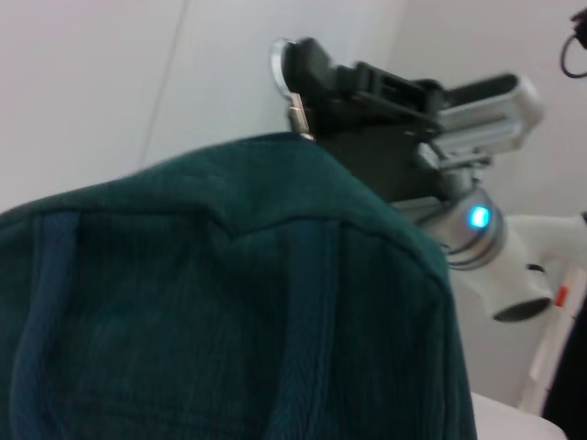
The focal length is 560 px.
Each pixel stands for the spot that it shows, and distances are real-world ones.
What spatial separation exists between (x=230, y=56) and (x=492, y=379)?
3.448 ft

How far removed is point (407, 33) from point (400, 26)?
1.14 inches

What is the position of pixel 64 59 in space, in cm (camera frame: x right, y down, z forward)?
(-19.7, -14.5, 49.9)

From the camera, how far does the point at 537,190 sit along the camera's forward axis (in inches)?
56.01

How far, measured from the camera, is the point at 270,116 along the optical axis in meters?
0.949

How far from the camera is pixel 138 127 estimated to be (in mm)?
630

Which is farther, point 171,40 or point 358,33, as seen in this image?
point 358,33

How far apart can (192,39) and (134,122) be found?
12.6 centimetres

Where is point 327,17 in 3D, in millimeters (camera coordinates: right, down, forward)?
(73, -374, 1024)

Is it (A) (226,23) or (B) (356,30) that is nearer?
(A) (226,23)

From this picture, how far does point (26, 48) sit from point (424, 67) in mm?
1180

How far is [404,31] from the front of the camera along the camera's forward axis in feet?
4.814

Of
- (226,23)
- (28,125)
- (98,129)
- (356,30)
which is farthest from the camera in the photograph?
(356,30)

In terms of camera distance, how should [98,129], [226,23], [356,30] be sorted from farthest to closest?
[356,30], [226,23], [98,129]

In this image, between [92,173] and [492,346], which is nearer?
[92,173]

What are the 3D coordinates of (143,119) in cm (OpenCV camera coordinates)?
(-16.3, -11.7, 63.5)

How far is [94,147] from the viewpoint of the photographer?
57.4 centimetres

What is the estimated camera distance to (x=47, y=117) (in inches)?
19.89

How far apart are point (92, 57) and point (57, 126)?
7.3 centimetres

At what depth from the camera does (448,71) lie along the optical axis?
1.447 meters

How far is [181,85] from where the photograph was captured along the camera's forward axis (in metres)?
0.679

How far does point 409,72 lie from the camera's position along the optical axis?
1.470 meters

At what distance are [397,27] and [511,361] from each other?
2.949ft
